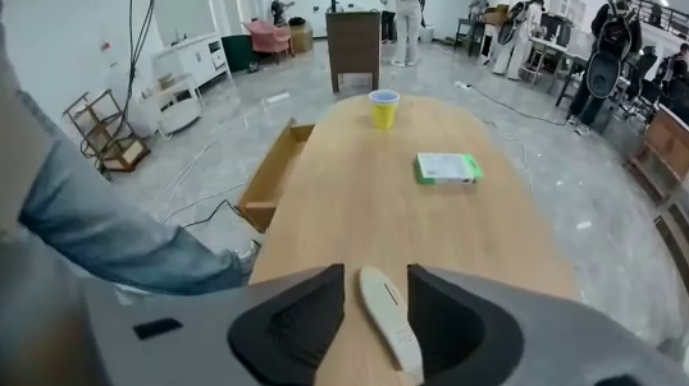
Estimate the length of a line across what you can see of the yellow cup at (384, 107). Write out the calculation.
Physical size ≈ 10.0 cm
Edges: (384, 90), (384, 128)
Size in pixels = 128 - 90 = 38 px
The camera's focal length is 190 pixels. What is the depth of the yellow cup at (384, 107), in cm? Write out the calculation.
Distance = focal length × physical size / size in pixels = 190 × 10.0 / 38 = 50.0 cm
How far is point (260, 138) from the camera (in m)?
1.287
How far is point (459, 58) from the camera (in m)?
3.576
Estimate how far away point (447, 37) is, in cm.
549.9
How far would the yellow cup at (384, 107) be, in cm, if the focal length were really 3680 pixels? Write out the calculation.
Distance = focal length × physical size / size in pixels = 3680 × 10.0 / 38 = 968.4 cm
